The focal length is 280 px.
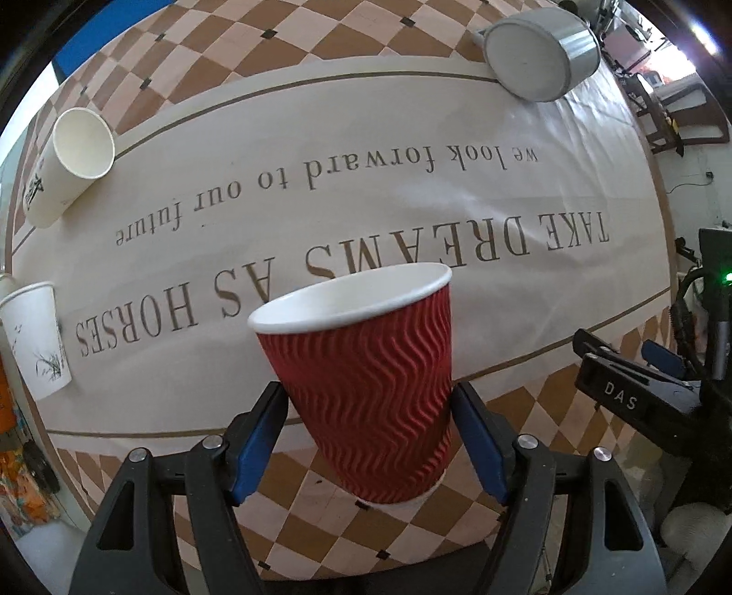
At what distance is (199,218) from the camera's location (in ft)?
0.487

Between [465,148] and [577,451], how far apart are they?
301 millimetres

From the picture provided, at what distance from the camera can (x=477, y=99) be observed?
6.29 inches

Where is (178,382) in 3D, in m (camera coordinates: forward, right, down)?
(0.156, -0.130, 0.049)

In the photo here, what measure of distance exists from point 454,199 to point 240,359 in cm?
16.8

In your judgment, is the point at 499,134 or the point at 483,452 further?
the point at 499,134

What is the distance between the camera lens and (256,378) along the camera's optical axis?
16.2cm

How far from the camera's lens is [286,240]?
15.7 centimetres

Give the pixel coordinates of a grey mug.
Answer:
(541, 55)

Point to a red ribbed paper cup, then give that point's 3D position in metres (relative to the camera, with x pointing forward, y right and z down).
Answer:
[366,384], at (0.085, 0.000, 0.023)

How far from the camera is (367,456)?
0.095m

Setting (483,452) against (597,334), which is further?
(597,334)

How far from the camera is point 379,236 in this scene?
162mm

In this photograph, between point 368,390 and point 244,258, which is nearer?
point 368,390

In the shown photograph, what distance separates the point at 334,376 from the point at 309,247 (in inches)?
3.78

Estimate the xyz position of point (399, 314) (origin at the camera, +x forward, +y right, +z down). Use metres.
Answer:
(0.081, 0.009, 0.001)

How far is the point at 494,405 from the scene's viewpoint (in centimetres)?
18.2

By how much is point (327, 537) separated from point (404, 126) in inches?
12.61

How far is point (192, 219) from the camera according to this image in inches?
5.82
